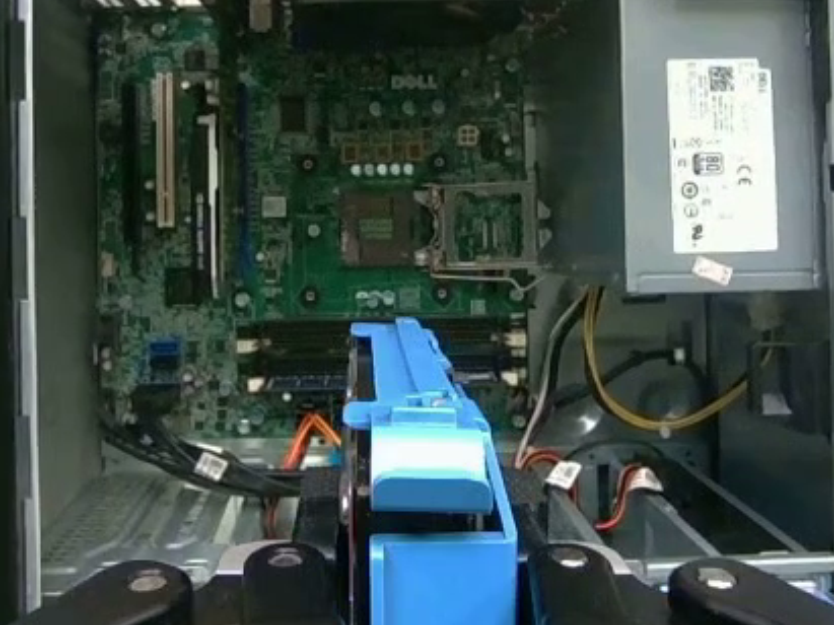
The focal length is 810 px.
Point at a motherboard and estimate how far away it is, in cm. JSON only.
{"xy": [295, 191], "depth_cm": 45.9}
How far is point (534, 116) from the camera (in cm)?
46.5
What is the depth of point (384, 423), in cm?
14.1
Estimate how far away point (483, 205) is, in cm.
45.7
